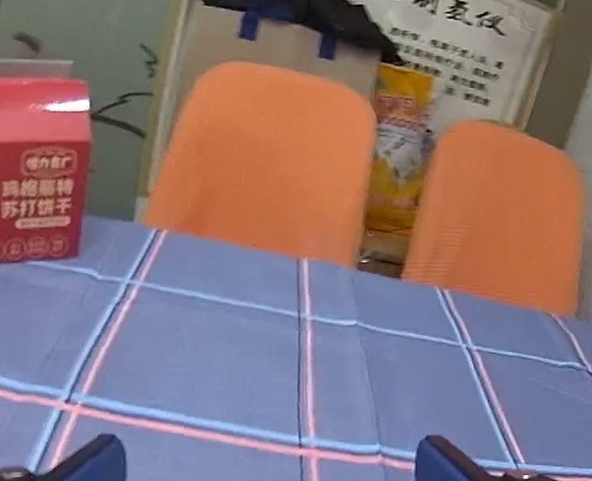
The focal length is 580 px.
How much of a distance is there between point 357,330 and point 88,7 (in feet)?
4.165

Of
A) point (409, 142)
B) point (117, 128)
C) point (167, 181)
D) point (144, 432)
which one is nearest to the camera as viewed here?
point (144, 432)

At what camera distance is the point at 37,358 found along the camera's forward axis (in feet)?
1.145

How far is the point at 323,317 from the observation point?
493mm

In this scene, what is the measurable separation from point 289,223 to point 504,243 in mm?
412

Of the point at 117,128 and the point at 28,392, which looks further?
the point at 117,128

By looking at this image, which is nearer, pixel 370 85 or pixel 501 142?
pixel 501 142

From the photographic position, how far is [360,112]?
3.193ft

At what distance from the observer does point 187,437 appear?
32.0cm

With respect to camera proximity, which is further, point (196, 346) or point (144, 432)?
point (196, 346)

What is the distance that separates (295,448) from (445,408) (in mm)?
137

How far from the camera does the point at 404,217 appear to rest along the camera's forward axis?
138.5cm

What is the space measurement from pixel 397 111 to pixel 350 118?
16.52 inches

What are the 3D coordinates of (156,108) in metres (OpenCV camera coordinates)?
(-0.355, -0.343, 1.424)

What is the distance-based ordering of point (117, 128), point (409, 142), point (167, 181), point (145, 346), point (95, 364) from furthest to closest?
point (117, 128), point (409, 142), point (167, 181), point (145, 346), point (95, 364)

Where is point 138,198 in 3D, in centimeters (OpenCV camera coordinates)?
(-43.1, -12.2, 154.3)

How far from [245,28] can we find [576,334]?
91.6cm

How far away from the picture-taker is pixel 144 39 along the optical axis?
1402 mm

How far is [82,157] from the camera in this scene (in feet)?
1.487

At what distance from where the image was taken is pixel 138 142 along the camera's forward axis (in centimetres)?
149.9

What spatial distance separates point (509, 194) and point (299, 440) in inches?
32.95

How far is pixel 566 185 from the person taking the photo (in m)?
1.060

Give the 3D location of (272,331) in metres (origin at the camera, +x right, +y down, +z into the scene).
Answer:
(-0.019, 0.072, 0.455)
